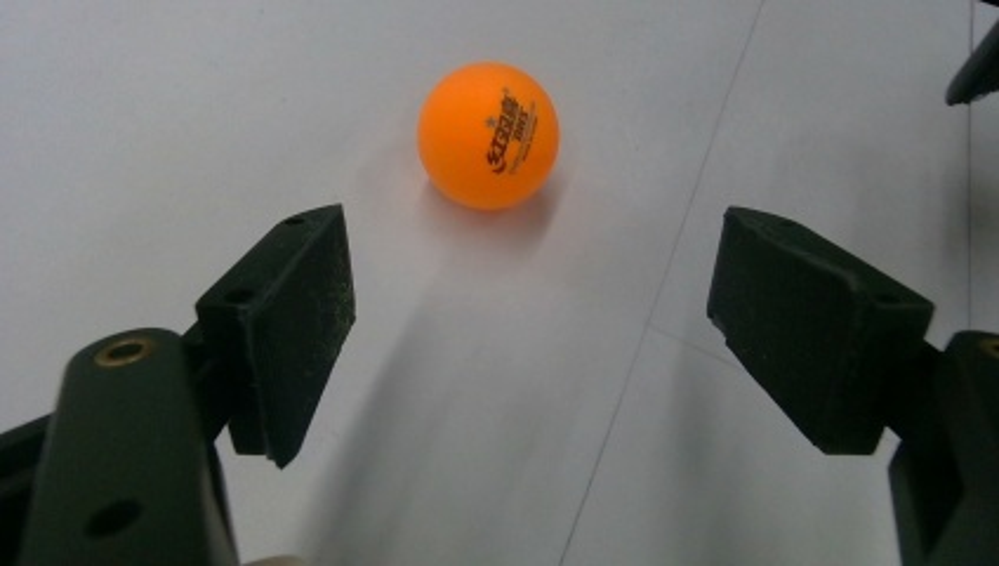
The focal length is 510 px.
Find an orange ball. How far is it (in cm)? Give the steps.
Position in the image: (486, 133)
Endpoints: (487, 62), (487, 208)
Span in pixels = 208 - 62 = 146 px
Physical span: about 3.7 cm
Depth = focal length * physical span / span in pixels = 510 * 3.7 / 146 = 12.9 cm
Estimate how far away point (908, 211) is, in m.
0.181
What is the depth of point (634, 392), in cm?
13.5
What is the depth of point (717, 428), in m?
0.133
